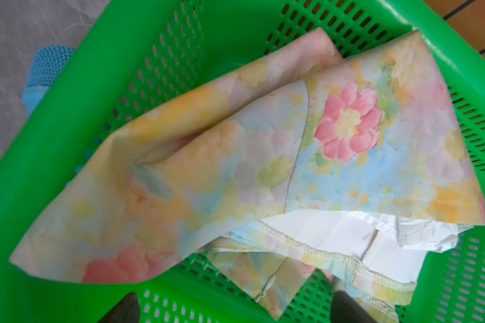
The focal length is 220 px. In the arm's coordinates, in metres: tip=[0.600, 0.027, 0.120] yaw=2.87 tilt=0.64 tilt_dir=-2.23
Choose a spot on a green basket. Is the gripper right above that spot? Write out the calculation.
Green basket: at (16, 190)
Spot straight below the gripper: (206, 261)
Gap right in the picture: about -0.082 m
Gap up in the picture: about 0.046 m
Picture right, in the arm's axes = (cos(yaw), sin(yaw)) = (cos(2.87), sin(2.87)) = (-0.963, 0.268)
Picture up, in the arm's axes = (-sin(yaw), cos(yaw)) = (-0.268, -0.963)
Move = gap right * picture right + gap up * picture up = -0.082 * (-0.963, 0.268) + 0.046 * (-0.268, -0.963) = (0.067, -0.066) m
New position = tip + move = (0.600, 0.027) + (0.067, -0.066) = (0.667, -0.039) m
Distance to move = sqrt(0.067^2 + (-0.066)^2) = 0.094 m
Lined up (within 0.02 m)? 0.094 >= 0.02, so no
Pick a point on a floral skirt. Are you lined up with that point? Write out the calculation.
Floral skirt: at (237, 156)
Spot straight below the gripper: (206, 261)
Gap right in the picture: about 0.005 m
Gap up in the picture: about 0.065 m
Picture right, in the arm's axes = (cos(yaw), sin(yaw)) = (cos(2.87), sin(2.87)) = (-0.963, 0.268)
Picture up, in the arm's axes = (-sin(yaw), cos(yaw)) = (-0.268, -0.963)
Move = gap right * picture right + gap up * picture up = 0.005 * (-0.963, 0.268) + 0.065 * (-0.268, -0.963) = (-0.022, -0.061) m
New position = tip + move = (0.600, 0.027) + (-0.022, -0.061) = (0.578, -0.034) m
Distance to move = sqrt((-0.022)^2 + (-0.061)^2) = 0.065 m
Lined up (within 0.02 m)? 0.065 >= 0.02, so no
